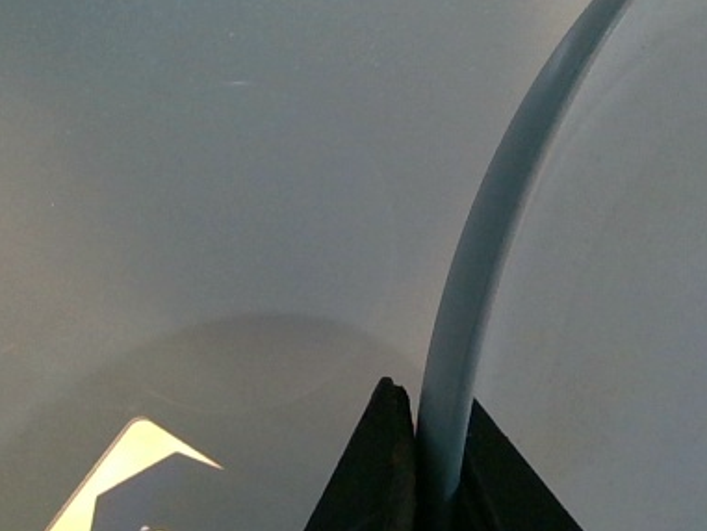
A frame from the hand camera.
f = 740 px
The photo places pixel x=206, y=156 at a depth of 9.6 inches.
The photo places pixel x=377, y=188 at a depth of 10.7 inches.
The photo places pixel x=294, y=125 at a depth of 10.1 inches.
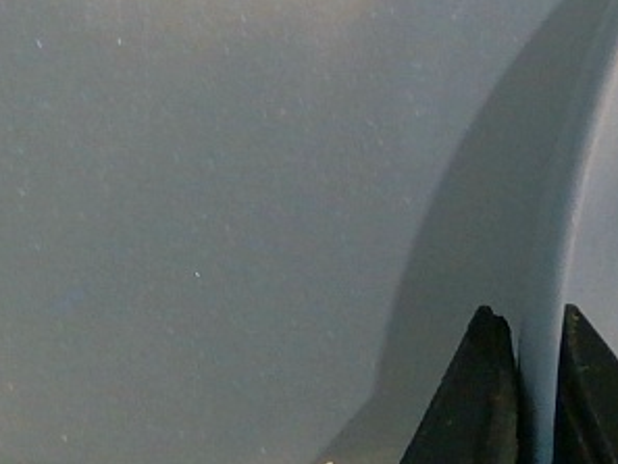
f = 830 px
The photo places pixel x=163, y=188 at a depth of 4.1 inches.
The photo places pixel x=111, y=271 at a depth of 4.1 inches.
The photo places pixel x=421, y=125 at a depth of 4.2 inches.
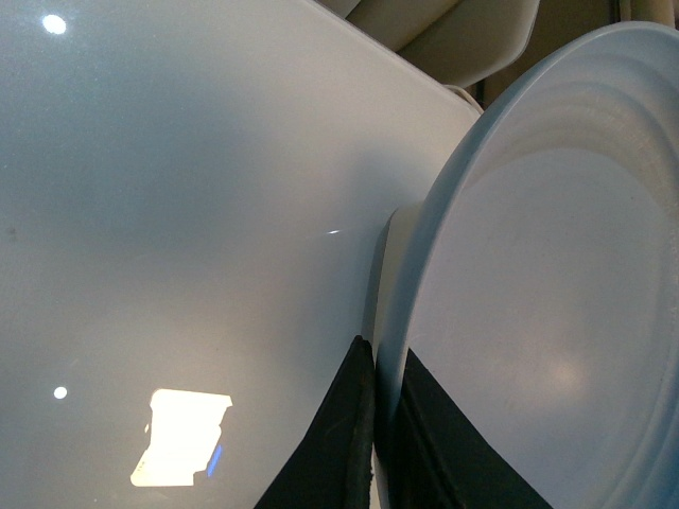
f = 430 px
The photo places pixel x=468, y=299 at a depth of 4.8 inches.
The photo places pixel x=74, y=493 at a depth of 12.1 inches.
The photo places pixel x=238, y=270 at a depth of 15.7 inches.
